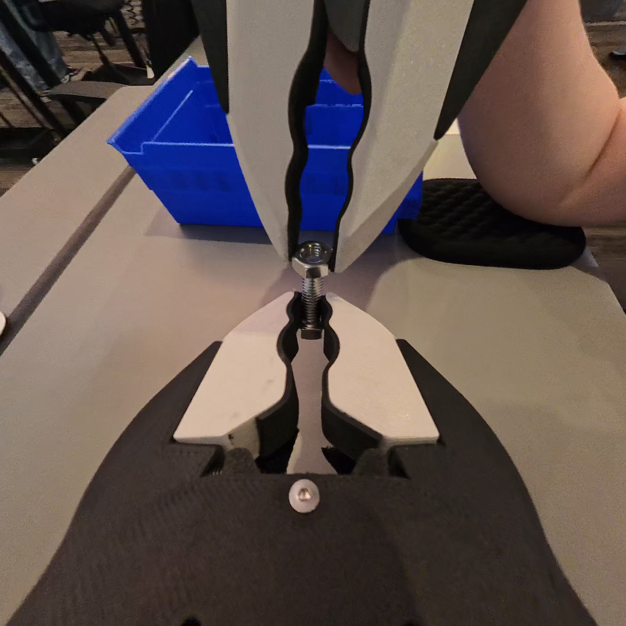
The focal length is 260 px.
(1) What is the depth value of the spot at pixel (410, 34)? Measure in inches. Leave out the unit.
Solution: 2.8
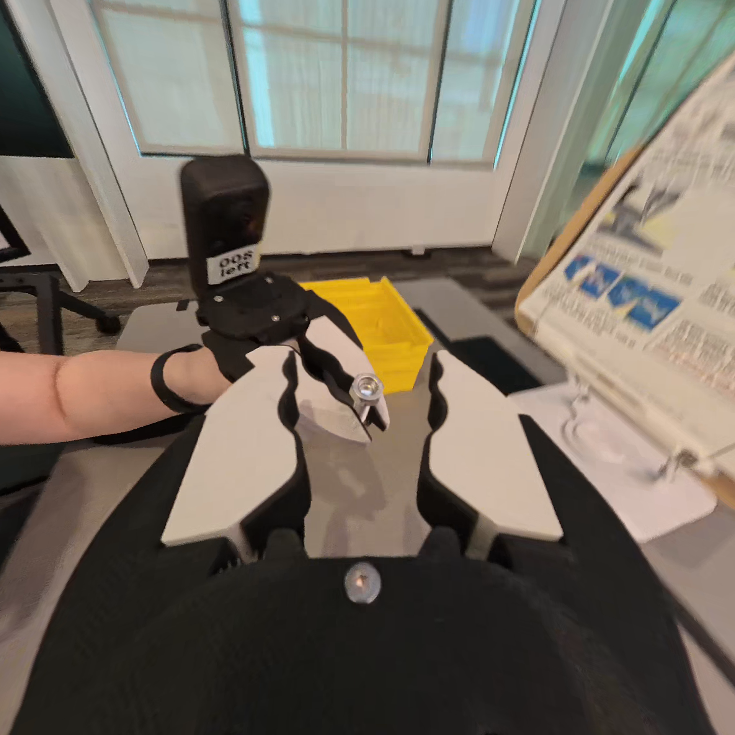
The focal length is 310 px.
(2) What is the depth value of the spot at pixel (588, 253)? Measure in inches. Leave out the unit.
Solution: 14.3
